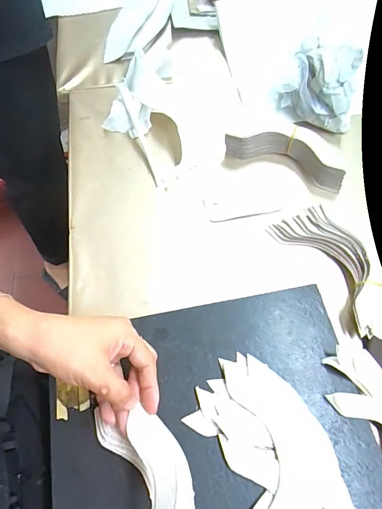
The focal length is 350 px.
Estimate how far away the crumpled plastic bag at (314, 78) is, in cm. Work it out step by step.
Edge pixels: (330, 38), (313, 125)
Physical size: about 13.3 cm
Size in pixels = sqrt((330 - 313)^2 + (125 - 38)^2) = 89 px
Depth = focal length * physical size / size in pixels = 350 * 13.3 / 89 = 52.3 cm
